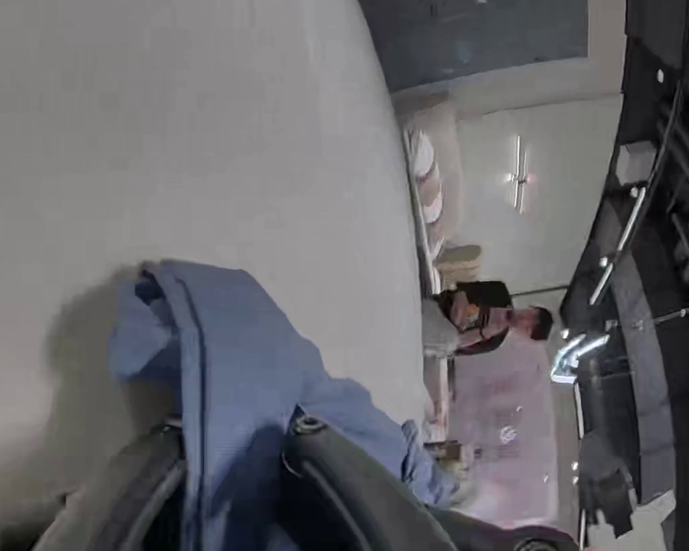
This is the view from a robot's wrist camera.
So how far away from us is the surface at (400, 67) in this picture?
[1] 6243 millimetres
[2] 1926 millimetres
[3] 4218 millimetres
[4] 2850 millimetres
4
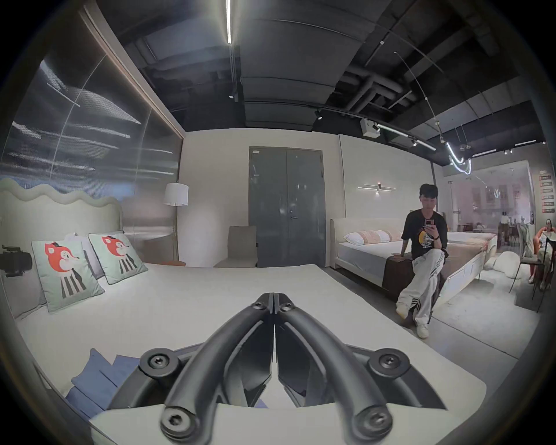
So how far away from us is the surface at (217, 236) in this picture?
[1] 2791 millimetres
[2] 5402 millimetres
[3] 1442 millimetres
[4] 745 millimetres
1
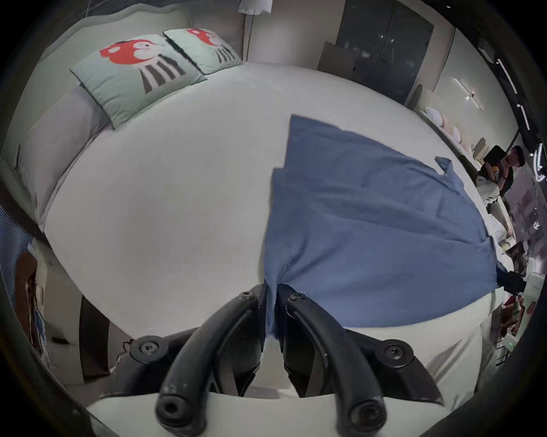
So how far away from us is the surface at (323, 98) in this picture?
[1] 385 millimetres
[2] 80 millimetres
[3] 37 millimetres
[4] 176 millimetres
1
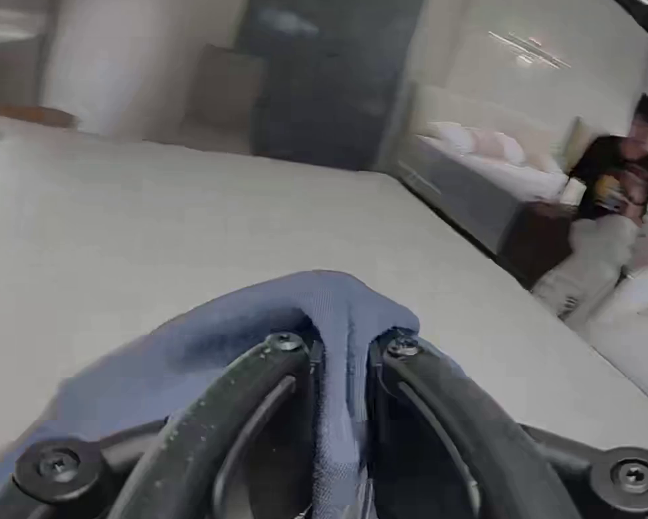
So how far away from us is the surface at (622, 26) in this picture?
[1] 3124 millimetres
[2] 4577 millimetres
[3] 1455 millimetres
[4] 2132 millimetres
1
